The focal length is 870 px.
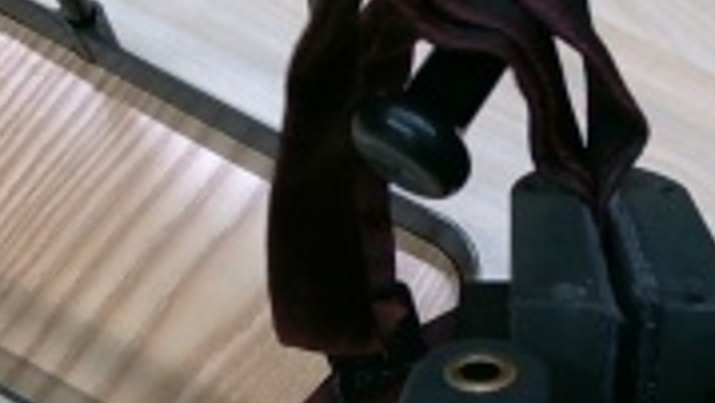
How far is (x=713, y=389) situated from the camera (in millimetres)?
75

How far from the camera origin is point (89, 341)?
0.883 feet

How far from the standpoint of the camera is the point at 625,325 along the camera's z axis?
0.081 metres

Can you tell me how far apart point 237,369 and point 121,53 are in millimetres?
106

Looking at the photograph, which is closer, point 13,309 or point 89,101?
point 13,309

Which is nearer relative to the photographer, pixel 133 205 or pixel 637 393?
pixel 637 393

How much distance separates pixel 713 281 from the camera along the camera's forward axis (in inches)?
3.08

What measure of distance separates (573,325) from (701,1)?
29.5 cm

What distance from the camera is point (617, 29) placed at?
32.5cm

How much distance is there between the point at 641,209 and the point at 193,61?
24.2cm

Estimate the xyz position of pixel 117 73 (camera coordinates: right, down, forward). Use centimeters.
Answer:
(-7.6, -4.2, 30.0)

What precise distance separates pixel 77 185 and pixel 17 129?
27 millimetres

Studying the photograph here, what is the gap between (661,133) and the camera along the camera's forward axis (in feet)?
1.009

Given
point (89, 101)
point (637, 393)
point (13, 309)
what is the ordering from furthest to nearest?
point (89, 101)
point (13, 309)
point (637, 393)

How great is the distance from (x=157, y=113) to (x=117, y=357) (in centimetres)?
7.9

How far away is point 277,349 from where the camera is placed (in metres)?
0.269

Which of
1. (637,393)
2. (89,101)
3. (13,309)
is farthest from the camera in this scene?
(89,101)

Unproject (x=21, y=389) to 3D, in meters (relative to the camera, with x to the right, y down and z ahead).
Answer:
(-0.092, 0.052, 0.264)

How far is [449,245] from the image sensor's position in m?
0.278

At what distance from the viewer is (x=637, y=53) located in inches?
12.63

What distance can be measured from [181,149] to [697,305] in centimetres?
23.6

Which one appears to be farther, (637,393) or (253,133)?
(253,133)

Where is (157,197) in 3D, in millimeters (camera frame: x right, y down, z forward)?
(-61, -1, 287)
